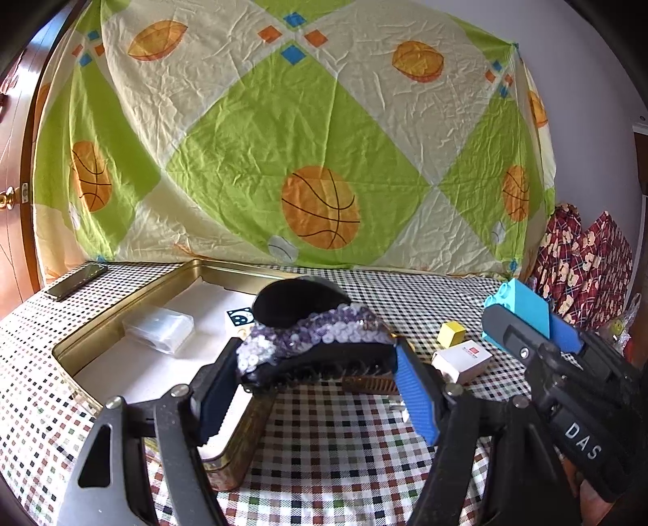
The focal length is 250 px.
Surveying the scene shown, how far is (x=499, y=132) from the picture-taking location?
0.426m

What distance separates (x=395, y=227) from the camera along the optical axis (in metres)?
0.488

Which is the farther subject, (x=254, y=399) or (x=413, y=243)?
(x=413, y=243)

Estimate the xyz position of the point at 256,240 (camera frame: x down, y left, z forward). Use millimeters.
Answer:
(-71, 118, 477)

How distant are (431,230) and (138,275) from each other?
62.3 centimetres

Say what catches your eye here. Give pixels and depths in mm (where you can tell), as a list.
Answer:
- brown comb [368, 382]: 210 mm
- red label [474, 350]: 246 mm
- clear plastic box [160, 328]
- phone [76, 281]
- yellow cube [451, 334]: 283 mm
- small black-and-white cube [239, 318]: 255 mm

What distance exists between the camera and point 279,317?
105 mm

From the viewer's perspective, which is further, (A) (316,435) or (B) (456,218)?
(B) (456,218)

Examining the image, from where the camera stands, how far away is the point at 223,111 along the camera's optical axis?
34.6 cm

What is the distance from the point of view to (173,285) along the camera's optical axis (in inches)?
12.55

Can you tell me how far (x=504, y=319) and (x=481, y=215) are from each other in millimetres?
537

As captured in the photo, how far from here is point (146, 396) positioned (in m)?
0.160

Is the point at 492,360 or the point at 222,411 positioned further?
the point at 492,360

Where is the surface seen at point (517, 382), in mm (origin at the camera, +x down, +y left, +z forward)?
(136, -256, 216)

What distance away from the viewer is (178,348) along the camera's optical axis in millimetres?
229

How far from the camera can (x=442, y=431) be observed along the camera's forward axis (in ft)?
0.190

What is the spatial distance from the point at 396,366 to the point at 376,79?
507 mm

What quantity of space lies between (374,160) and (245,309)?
35.6cm
